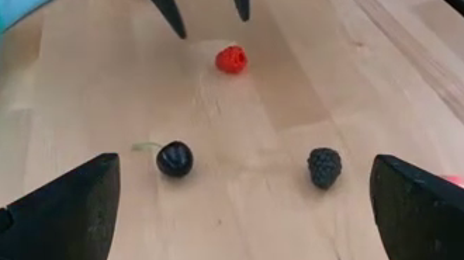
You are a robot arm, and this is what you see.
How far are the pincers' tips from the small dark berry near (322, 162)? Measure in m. Approximately 0.200 m
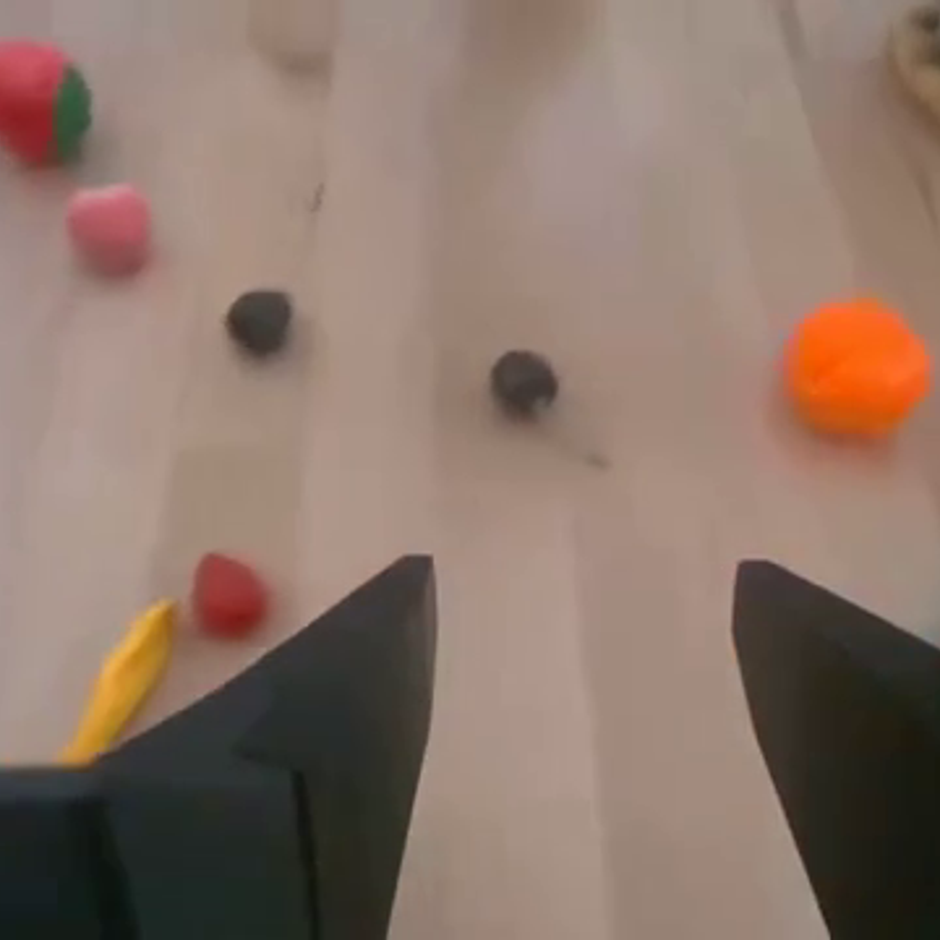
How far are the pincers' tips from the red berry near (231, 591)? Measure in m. Approximately 0.181 m
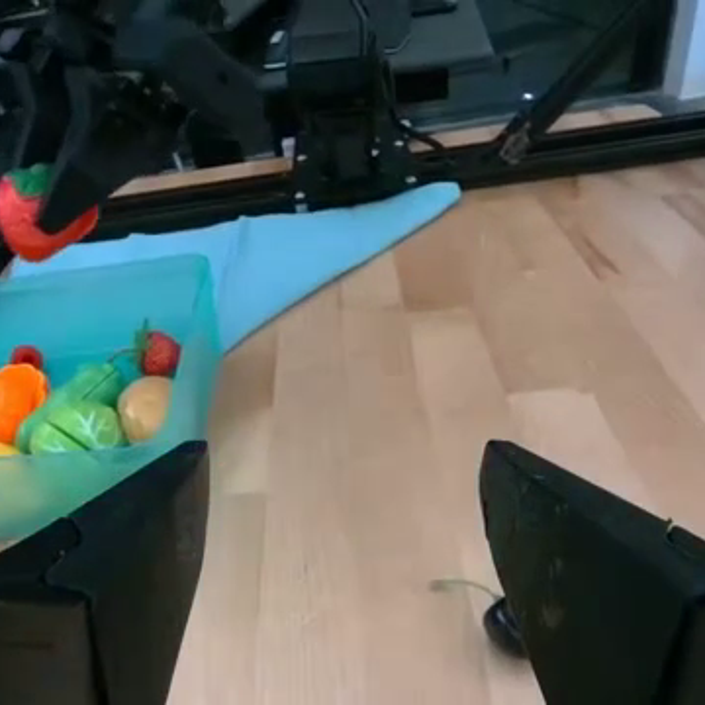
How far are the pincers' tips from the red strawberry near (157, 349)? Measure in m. Approximately 0.321 m
